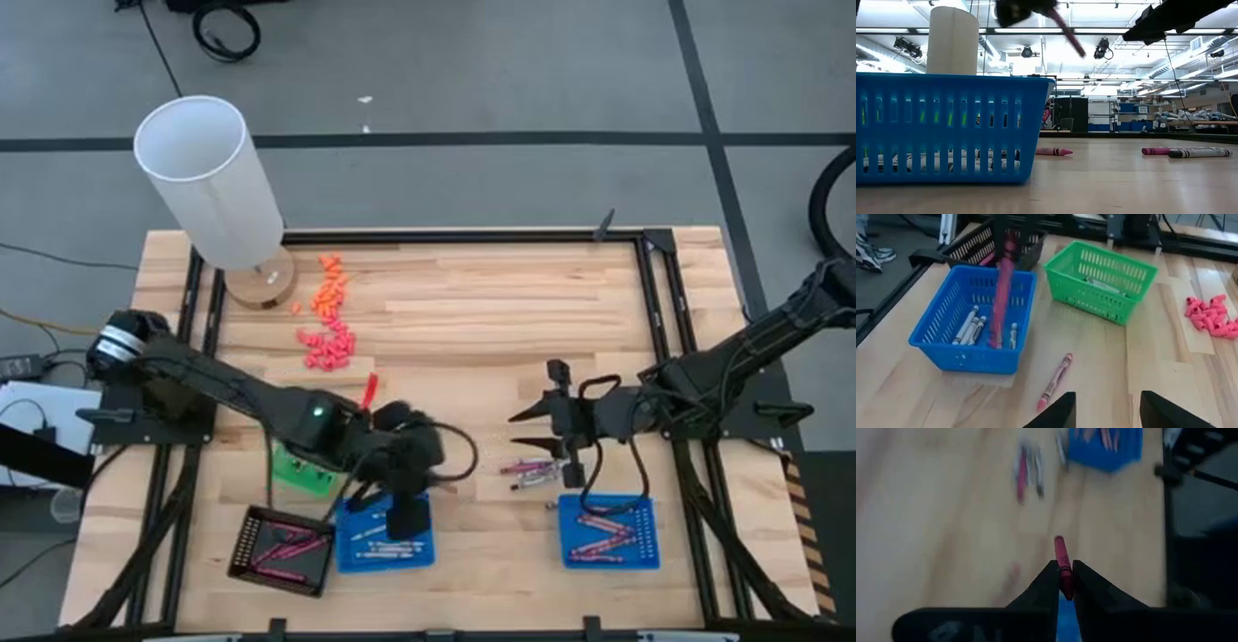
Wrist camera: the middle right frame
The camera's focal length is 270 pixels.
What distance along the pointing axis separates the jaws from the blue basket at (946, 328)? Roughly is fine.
23 centimetres

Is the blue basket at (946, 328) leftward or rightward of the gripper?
left

